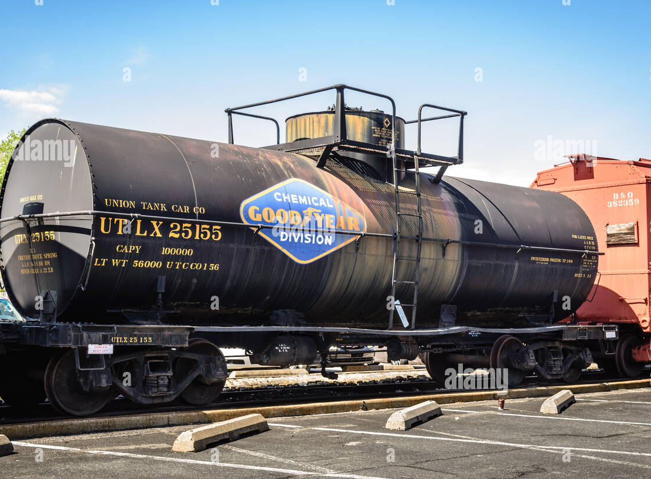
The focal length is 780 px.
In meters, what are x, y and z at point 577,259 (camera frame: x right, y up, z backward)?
(5.40, -0.42, -16.97)

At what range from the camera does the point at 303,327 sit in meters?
12.6

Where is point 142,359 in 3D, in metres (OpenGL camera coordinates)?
(-2.60, -1.70, -11.02)

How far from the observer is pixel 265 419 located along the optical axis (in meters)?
10.1

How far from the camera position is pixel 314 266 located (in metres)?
12.5

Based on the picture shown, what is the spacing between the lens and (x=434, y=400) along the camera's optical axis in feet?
42.1

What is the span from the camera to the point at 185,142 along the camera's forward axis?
1211 cm

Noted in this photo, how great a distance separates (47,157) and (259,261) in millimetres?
3428

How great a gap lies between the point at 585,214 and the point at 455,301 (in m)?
4.77

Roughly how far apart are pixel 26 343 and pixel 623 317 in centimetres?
1326

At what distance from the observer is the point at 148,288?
10.9 metres

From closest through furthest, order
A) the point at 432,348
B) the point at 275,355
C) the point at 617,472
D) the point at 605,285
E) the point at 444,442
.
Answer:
the point at 617,472, the point at 444,442, the point at 275,355, the point at 432,348, the point at 605,285

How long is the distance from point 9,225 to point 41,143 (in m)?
1.46

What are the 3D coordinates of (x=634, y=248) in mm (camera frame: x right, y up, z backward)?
(7025, -209, -18063)

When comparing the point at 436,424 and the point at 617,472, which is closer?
the point at 617,472

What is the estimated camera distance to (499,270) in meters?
15.4

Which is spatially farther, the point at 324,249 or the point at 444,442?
the point at 324,249

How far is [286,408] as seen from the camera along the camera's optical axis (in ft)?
36.9

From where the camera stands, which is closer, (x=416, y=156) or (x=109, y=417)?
(x=109, y=417)

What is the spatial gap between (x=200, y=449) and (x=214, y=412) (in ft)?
7.47

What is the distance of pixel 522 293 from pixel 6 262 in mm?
9819

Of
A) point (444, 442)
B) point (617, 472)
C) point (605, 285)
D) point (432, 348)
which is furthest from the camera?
point (605, 285)

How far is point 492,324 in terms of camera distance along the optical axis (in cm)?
1637
